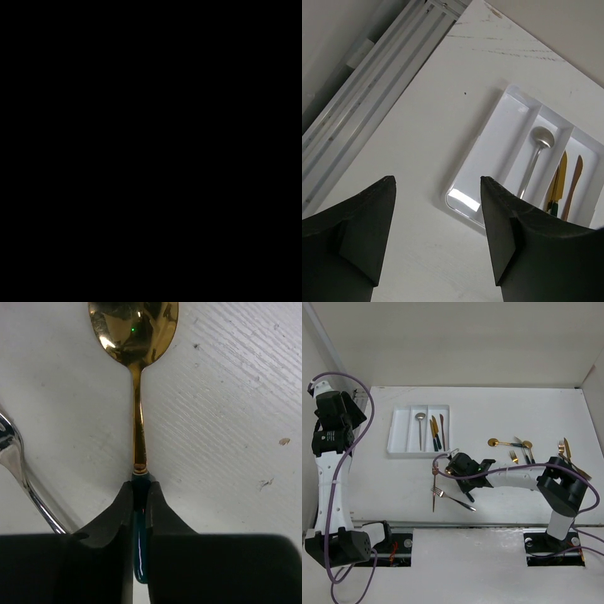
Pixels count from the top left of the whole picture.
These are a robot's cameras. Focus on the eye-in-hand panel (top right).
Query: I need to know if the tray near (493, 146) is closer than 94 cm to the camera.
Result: Yes
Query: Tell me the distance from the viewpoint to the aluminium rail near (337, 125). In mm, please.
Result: 437 mm
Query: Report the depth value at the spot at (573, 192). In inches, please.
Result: 19.8 in
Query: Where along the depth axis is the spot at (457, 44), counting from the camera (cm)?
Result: 50.7 cm
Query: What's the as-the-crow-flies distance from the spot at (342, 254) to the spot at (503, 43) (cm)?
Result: 55.0 cm
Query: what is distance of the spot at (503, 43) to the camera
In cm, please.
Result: 53.5 cm
